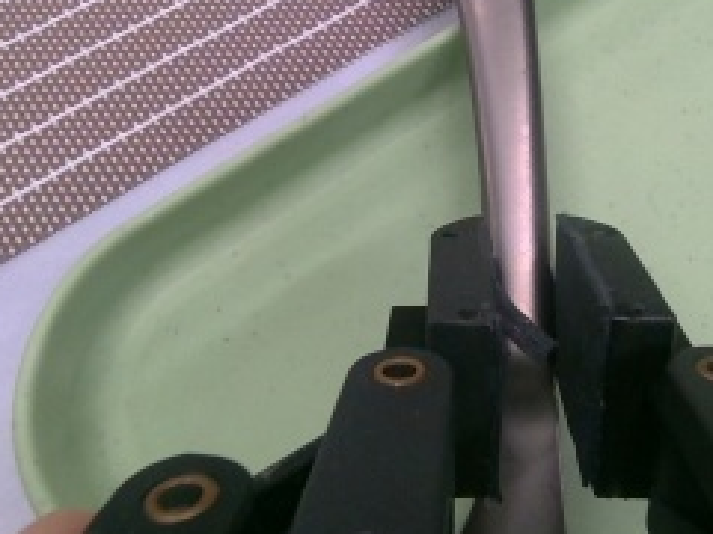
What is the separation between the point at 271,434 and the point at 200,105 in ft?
0.24

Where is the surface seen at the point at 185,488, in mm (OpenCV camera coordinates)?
(-16, 21, 63)

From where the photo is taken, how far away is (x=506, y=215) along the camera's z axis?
3.90 inches

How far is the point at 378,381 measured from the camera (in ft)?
0.23

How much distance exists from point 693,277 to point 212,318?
0.304 feet

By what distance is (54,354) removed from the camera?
114mm

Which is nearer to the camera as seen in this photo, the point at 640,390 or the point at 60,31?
the point at 640,390

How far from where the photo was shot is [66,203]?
14.1 cm

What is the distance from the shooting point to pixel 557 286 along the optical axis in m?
0.10

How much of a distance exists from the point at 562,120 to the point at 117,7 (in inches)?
4.20

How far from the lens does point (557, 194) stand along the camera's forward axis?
127 mm

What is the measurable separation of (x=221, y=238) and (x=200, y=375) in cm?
2.6

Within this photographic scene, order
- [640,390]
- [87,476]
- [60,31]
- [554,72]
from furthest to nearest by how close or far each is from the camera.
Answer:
[60,31]
[554,72]
[87,476]
[640,390]

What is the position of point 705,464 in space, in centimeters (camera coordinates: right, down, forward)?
(3.3, 1.9, 5.7)

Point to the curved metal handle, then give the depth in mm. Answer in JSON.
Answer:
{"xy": [500, 87], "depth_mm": 101}

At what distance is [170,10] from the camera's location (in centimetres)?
15.7

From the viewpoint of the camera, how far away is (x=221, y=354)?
0.401 ft

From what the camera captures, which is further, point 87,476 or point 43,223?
point 43,223
